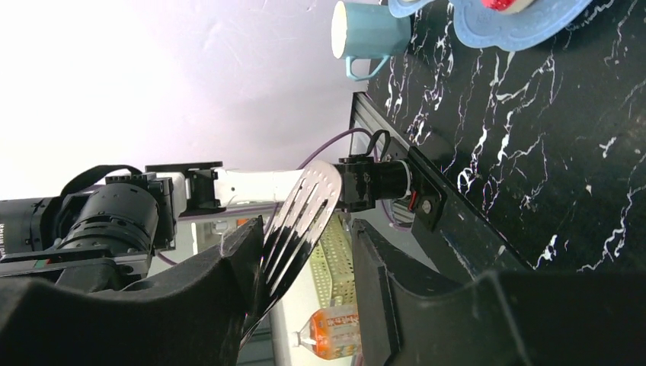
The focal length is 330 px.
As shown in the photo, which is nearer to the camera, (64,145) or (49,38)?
(49,38)

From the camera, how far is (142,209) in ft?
0.88

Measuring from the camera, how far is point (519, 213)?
0.33 meters

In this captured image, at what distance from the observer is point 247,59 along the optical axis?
68.0cm

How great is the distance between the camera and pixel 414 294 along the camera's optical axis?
1.99 inches

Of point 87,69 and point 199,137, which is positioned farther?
point 199,137

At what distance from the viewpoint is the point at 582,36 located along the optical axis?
0.847 feet

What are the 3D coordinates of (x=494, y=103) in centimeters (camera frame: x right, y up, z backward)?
(18.4, 9.0, -35.4)

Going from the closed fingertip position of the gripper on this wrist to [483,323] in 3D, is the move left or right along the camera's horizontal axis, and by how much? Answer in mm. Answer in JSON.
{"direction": "right", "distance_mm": 25}

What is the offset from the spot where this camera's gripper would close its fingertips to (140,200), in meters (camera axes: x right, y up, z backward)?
(-0.145, 0.006, -0.125)

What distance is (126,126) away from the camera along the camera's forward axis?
2.299 ft

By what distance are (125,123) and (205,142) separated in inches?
6.51

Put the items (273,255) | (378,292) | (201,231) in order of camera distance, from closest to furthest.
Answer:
(378,292) → (273,255) → (201,231)

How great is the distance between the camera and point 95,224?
0.743 ft

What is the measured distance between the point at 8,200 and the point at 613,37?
459 millimetres

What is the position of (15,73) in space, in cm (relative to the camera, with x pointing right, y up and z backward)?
(-56.8, 20.8, -60.3)

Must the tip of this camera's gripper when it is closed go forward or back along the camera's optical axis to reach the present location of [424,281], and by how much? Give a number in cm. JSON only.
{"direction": "back", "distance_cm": 7.5}

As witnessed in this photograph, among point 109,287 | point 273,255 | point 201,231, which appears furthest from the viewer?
point 201,231

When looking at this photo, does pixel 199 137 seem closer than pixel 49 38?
No

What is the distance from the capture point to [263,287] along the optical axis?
0.434 ft

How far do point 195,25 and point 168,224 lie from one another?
458mm

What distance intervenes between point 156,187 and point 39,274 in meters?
0.17

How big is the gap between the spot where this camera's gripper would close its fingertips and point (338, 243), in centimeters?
76.6

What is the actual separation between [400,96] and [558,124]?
1.020 ft

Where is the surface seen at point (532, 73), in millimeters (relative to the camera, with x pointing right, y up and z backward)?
(195, 105, -305)

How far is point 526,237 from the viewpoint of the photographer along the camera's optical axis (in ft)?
1.06

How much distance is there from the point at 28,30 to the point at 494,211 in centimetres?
79.4
